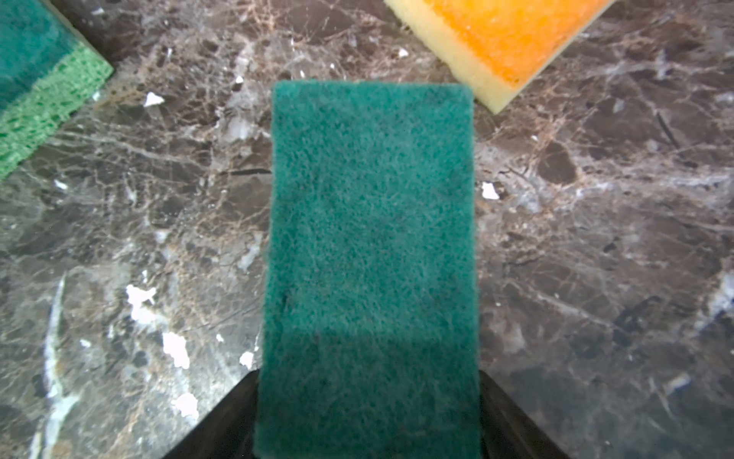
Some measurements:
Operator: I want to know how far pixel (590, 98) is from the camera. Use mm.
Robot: around 109 mm
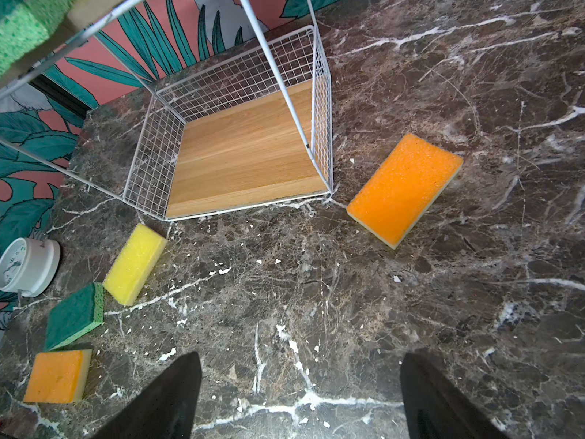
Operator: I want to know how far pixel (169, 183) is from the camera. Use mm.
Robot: around 482 mm
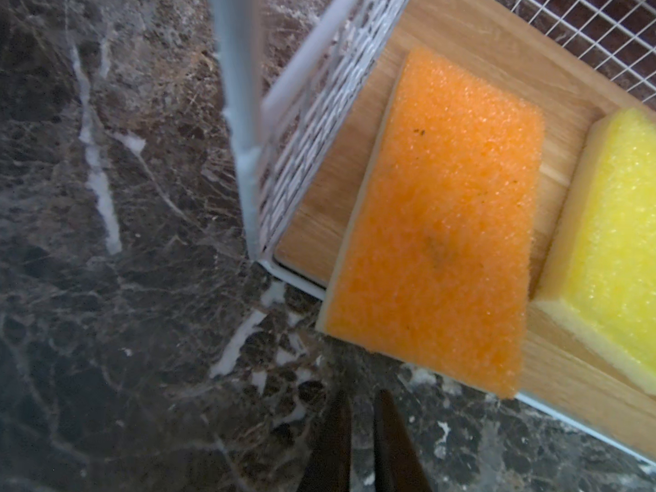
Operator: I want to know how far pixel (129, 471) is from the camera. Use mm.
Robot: around 108 mm
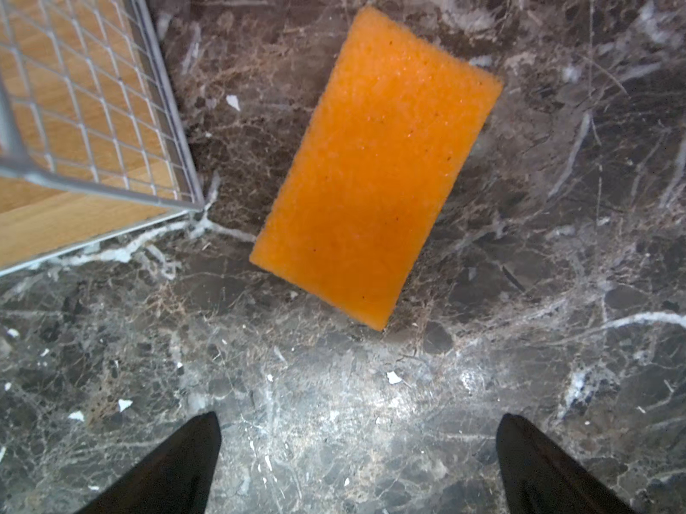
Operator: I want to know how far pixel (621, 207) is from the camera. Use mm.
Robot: around 142 mm
